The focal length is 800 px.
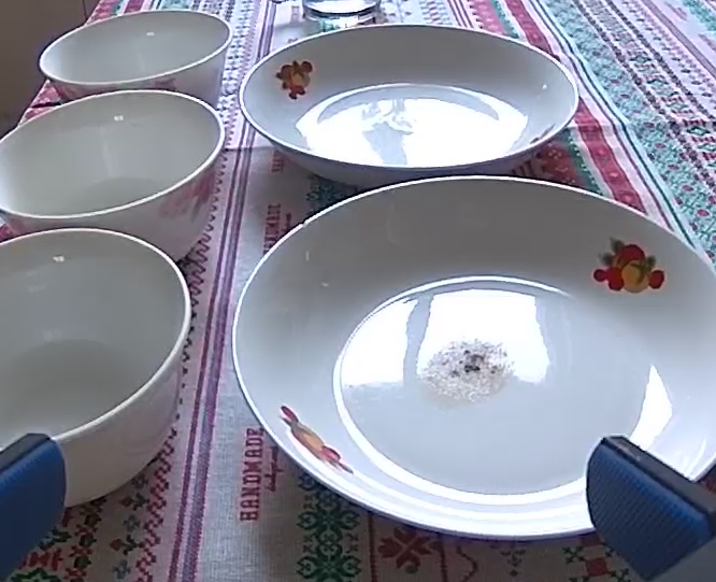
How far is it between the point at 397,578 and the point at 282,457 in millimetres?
61

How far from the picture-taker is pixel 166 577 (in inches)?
9.13

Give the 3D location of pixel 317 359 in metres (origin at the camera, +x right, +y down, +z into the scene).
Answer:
(-0.015, 0.025, 0.294)

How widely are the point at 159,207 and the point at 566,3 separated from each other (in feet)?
1.424

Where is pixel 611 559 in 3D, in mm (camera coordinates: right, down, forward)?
(78, 83, 230)

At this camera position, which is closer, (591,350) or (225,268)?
(591,350)

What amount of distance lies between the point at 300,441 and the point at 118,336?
84mm

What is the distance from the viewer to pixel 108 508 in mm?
251

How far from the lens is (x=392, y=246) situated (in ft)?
1.085

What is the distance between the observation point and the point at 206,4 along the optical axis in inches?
24.30

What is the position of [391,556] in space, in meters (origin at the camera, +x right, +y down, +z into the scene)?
(0.011, 0.081, 0.237)

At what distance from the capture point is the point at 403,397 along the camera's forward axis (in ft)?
0.941

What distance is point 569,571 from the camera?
229mm

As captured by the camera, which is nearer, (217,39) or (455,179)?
(455,179)

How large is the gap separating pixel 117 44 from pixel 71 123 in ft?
0.377

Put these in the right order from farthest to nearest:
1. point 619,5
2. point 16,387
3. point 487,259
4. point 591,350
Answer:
point 619,5 > point 487,259 > point 591,350 > point 16,387

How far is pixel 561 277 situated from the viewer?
328 millimetres

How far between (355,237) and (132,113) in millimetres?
136

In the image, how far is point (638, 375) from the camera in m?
0.284

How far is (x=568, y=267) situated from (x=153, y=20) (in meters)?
0.298

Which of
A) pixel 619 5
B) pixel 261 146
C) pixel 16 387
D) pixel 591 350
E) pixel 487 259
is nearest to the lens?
pixel 16 387

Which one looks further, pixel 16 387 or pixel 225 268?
pixel 225 268

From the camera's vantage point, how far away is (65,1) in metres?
1.113
